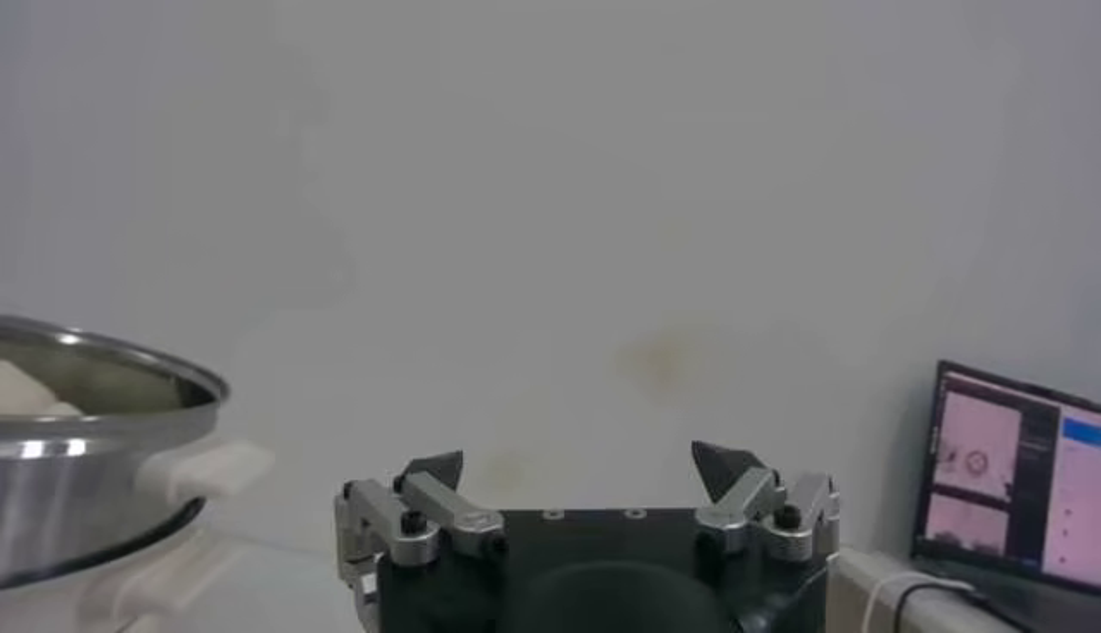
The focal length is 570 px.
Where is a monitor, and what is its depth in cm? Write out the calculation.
Pixel: (1014, 473)
Edges: (1006, 569), (1032, 386)
Span in the image = sqrt((1032 - 1006)^2 + (569 - 386)^2) = 185 px
True span: about 23.2 cm
Distance = focal length * true span / span in the image = 570 * 23.2 / 185 = 71.5 cm
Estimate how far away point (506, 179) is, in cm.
69.4
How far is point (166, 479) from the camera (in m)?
0.283
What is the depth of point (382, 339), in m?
0.687
